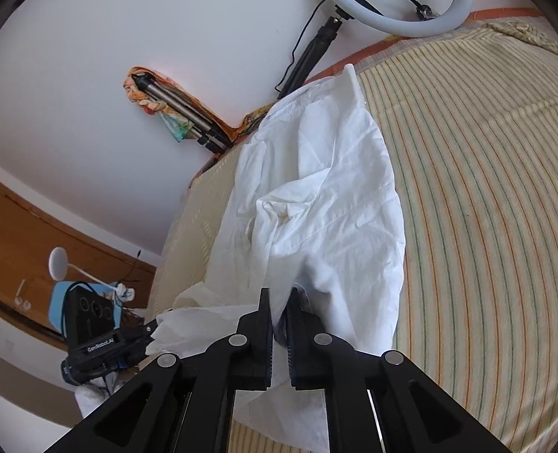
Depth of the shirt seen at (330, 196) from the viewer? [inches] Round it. 7 inches
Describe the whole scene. A crumpled white garment lies on a long surface covered in striped, light-coloured fabric. Black gripper fingers reach in from the bottom of the picture, and another black device is visible at the left. Pale walls or furniture and a brown wooden surface appear in the background.
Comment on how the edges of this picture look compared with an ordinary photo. Curved by wide-angle distortion
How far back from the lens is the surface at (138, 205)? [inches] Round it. 37 inches
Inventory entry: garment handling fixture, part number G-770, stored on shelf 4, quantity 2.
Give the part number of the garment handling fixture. G-770
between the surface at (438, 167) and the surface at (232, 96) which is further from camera the surface at (232, 96)
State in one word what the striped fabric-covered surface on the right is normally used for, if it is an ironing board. Ironing
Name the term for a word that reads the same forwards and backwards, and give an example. Such a word is called a palindrome, and "level" is an example.
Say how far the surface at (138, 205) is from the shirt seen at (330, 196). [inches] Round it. 40 inches
